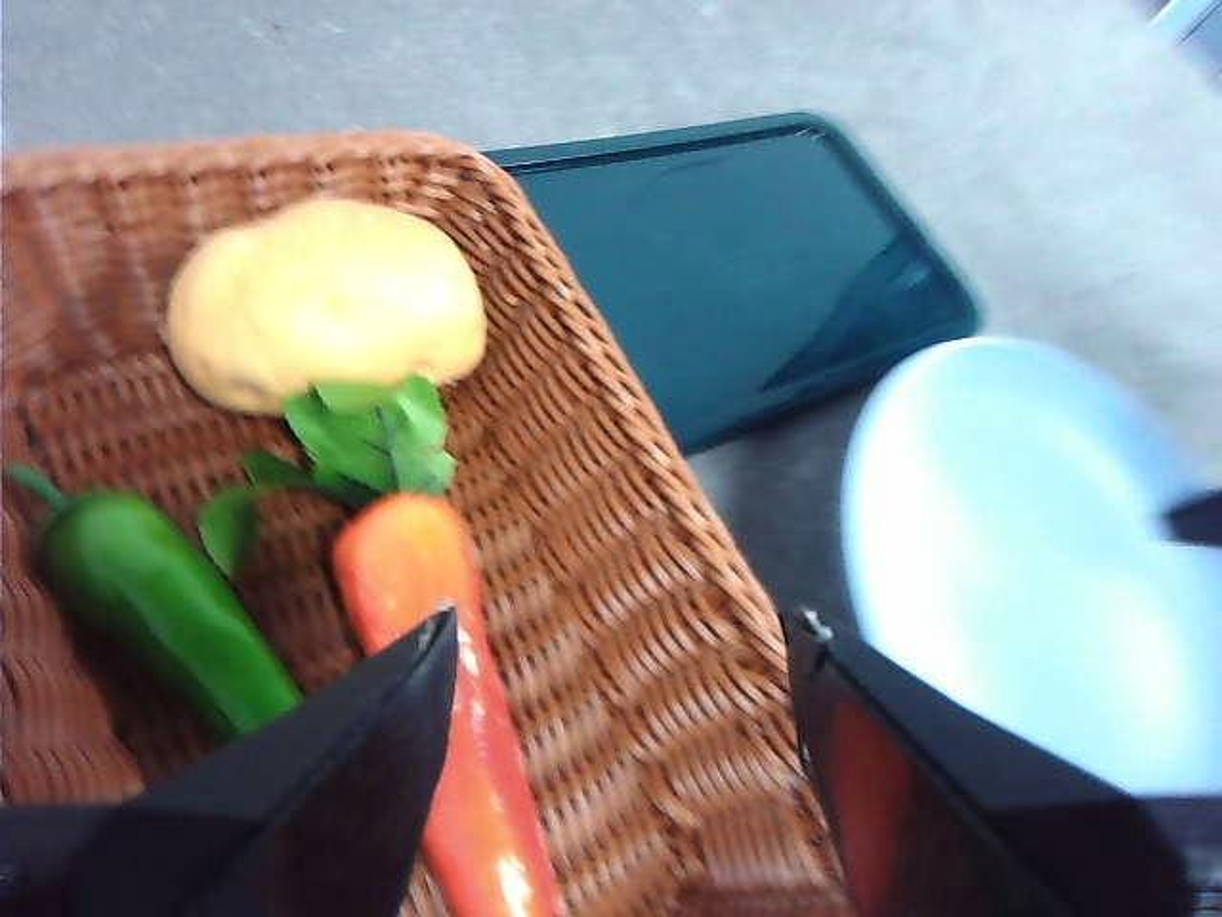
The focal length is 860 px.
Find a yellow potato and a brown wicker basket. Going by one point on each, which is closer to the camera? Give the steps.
Yellow potato: pixel (325, 291), depth ≈ 24.7 cm
Brown wicker basket: pixel (631, 616), depth ≈ 27.4 cm
Comparison: 24.7 < 27.4
Closer to the camera: yellow potato
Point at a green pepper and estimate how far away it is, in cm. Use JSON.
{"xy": [117, 558], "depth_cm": 21.8}
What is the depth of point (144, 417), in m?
0.272
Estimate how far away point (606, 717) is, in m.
0.276
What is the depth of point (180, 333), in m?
0.249
